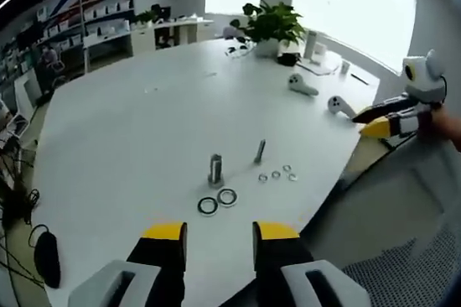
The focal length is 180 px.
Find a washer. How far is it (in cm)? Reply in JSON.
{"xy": [228, 203], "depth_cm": 29.6}
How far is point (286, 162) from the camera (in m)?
0.364
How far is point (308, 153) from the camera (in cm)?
38.3
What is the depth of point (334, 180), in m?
0.325
